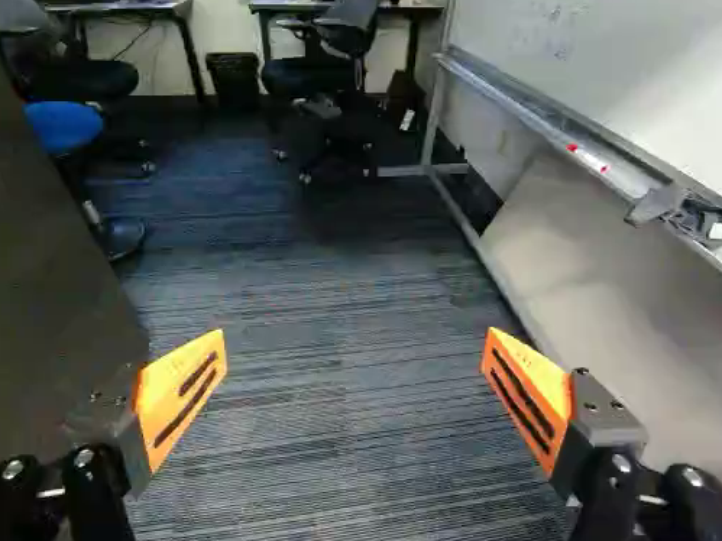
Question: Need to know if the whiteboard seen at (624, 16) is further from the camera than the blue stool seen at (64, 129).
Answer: No.

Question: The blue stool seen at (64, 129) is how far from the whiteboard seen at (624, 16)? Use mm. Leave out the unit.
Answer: 1560

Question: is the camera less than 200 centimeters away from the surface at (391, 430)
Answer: Yes.

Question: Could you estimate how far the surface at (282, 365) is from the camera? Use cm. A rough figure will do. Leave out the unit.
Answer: 112

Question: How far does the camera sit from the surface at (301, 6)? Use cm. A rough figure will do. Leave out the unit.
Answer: 205

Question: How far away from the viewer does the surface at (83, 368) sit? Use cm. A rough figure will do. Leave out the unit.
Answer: 75

